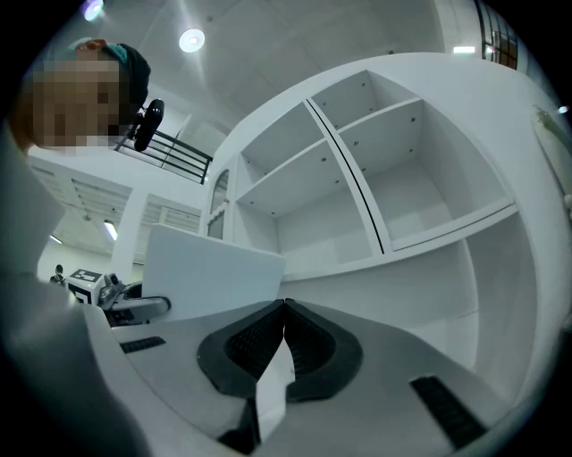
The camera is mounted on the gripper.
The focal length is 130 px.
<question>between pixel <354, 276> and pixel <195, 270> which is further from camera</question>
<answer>Pixel <354, 276> is farther.</answer>
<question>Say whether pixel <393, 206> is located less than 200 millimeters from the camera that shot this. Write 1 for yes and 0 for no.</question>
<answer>0</answer>
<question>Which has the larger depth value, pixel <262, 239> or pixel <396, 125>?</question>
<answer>Pixel <262, 239> is deeper.</answer>
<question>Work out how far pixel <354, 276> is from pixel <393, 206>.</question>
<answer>About 262 millimeters, straight-line.</answer>
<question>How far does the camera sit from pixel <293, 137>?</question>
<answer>That's 563 millimeters.</answer>
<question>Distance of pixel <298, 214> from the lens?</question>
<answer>It's roughly 592 millimeters from the lens.</answer>
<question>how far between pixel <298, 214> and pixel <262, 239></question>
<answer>Close to 193 millimeters.</answer>
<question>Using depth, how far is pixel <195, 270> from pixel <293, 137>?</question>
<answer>650 millimeters or so.</answer>
